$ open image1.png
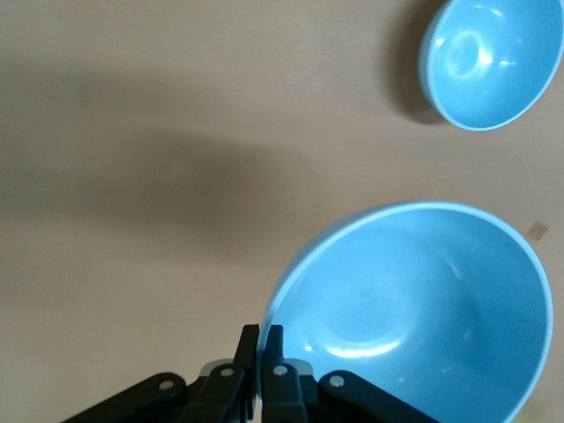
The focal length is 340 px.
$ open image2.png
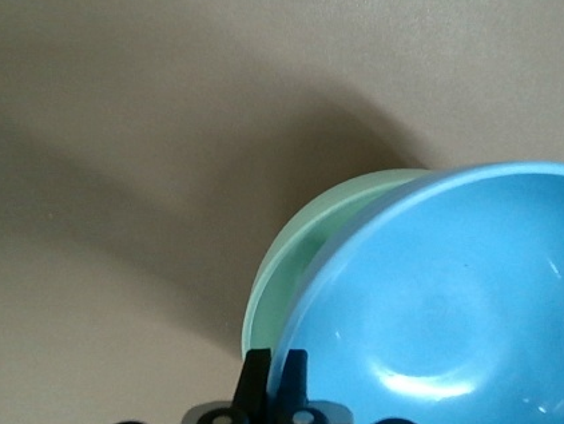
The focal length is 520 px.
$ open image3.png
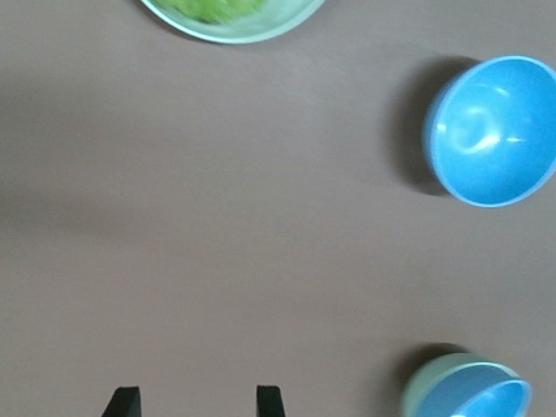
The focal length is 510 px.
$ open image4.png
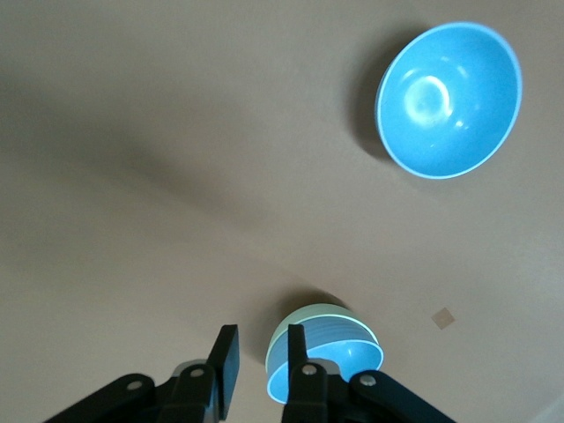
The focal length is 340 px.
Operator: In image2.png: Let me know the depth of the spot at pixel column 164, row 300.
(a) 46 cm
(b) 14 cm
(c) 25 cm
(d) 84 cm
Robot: c
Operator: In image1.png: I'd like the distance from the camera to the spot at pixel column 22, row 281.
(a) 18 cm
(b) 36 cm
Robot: b
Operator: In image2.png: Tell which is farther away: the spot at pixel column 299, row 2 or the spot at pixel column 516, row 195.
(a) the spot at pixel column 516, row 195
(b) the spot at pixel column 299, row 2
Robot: b
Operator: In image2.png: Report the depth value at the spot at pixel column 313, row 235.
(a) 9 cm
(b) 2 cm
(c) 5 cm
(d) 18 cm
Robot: d
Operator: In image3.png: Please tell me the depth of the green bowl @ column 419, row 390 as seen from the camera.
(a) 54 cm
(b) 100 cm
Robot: a
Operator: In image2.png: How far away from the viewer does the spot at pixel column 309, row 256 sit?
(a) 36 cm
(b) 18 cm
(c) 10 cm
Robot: b
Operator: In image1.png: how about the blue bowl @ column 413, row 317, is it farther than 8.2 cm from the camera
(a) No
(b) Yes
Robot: b
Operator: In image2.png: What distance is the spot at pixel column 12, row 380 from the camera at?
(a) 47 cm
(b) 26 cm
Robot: b
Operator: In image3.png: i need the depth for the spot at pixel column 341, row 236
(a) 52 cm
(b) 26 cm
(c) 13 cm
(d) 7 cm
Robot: a
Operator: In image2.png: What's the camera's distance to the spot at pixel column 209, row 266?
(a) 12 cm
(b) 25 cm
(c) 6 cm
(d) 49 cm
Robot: b
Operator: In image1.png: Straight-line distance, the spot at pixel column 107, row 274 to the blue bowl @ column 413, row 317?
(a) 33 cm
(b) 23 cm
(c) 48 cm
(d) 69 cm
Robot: a
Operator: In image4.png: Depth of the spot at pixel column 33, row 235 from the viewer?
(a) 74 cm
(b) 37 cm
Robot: b
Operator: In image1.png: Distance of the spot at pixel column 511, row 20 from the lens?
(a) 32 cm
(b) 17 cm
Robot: a
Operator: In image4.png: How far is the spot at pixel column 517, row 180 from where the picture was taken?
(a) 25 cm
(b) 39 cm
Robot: b
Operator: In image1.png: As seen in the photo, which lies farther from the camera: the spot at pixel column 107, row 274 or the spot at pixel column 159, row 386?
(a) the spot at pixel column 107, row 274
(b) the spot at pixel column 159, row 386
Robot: a
